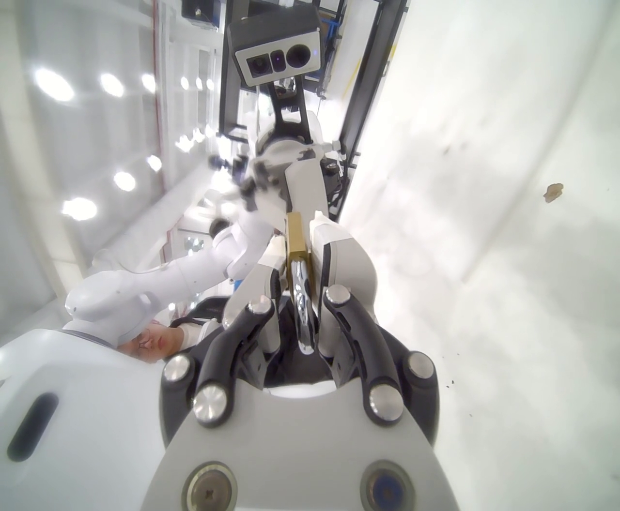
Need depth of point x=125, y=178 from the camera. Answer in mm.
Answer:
It's 3745 mm away.
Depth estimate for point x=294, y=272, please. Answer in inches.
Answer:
It's roughly 4.3 in from the lens.
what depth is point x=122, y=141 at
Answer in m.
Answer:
Estimated at 3.538 m.
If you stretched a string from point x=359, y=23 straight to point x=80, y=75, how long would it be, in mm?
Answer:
About 3582 mm, straight-line.
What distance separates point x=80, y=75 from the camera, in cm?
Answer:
Around 265.0 cm.
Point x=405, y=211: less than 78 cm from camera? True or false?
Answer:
true
